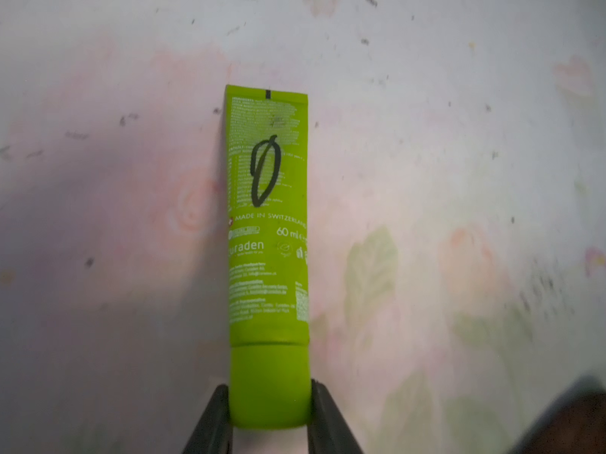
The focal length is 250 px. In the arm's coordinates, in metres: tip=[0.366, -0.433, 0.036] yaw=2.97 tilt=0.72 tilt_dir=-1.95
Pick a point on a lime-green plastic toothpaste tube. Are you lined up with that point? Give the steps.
Lime-green plastic toothpaste tube: pixel (267, 236)
Where the gripper would land if lowered straight down: (270, 383)
Error right in the image ≈ -0.003 m
Error up in the image ≈ 0.050 m
Image right, in the arm's axes = (cos(yaw), sin(yaw)) = (cos(2.97), sin(2.97)) = (-0.985, 0.171)
Image up, in the arm's axes = (-sin(yaw), cos(yaw)) = (-0.171, -0.985)
Move = error right * image right + error up * image up = -0.003 * (-0.985, 0.171) + 0.050 * (-0.171, -0.985) = (-0.006, -0.050) m
Target = tip + move = (0.366, -0.433) + (-0.006, -0.050) = (0.360, -0.483) m
Distance to move = sqrt((-0.006)^2 + (-0.050)^2) = 0.050 m
Lined up (within 0.02 m)? 0.050 >= 0.02, so no
